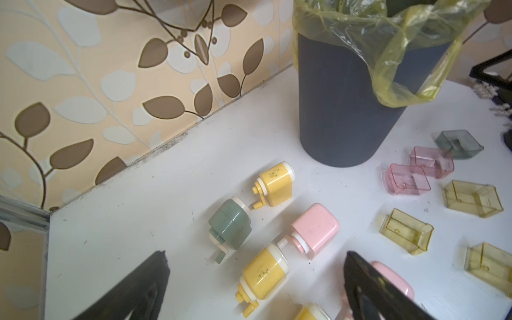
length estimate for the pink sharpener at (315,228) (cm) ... 7.6
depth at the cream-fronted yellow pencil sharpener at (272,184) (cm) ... 33.3
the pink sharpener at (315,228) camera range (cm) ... 28.0
